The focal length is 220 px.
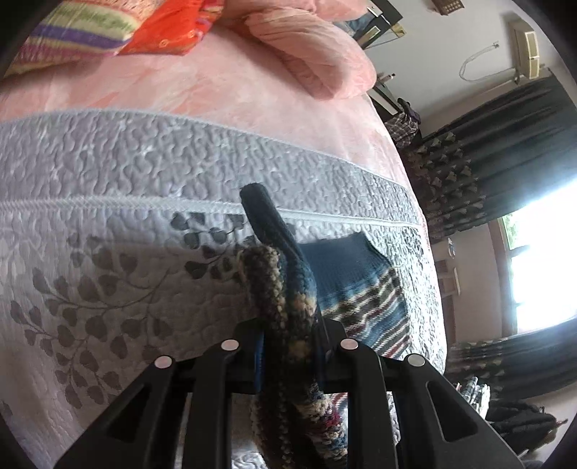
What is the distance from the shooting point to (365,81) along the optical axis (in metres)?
0.543

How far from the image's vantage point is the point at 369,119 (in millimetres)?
761

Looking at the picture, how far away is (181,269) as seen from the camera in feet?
0.757

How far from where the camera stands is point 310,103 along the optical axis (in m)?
0.519

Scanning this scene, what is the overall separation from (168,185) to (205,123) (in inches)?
5.40

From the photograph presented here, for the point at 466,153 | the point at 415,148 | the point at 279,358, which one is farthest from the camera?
the point at 415,148

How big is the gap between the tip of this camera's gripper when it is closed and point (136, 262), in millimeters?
183

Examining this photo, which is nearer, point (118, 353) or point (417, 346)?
point (118, 353)

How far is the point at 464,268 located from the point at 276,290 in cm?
263.4

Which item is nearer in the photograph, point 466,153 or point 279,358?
point 279,358

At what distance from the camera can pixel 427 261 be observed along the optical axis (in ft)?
2.356

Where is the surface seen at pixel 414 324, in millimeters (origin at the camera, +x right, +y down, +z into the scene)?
(356, 228, 525)

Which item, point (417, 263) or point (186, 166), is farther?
point (417, 263)

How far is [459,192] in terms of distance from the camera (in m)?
1.796

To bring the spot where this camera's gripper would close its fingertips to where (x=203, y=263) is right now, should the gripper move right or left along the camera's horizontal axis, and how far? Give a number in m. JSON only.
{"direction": "left", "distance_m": 0.102}

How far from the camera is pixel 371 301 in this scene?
37.5 cm

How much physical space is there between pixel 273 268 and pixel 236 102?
39.8cm

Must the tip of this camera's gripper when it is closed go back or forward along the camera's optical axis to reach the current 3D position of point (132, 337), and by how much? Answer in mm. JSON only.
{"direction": "forward", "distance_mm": 45}

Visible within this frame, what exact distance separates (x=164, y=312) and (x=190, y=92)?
364mm

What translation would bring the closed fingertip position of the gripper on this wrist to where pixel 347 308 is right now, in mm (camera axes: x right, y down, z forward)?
(92, 66, 198)

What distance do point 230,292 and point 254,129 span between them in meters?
0.292

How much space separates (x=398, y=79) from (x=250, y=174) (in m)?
2.070

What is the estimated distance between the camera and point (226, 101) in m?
0.347

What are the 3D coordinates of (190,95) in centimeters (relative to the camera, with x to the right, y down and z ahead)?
(-17.6, -26.8, 30.0)

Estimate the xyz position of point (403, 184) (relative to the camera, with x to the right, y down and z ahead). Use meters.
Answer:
(0.450, -0.237, 0.765)

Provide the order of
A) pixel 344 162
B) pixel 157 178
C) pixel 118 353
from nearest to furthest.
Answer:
pixel 118 353, pixel 157 178, pixel 344 162

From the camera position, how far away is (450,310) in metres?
1.982
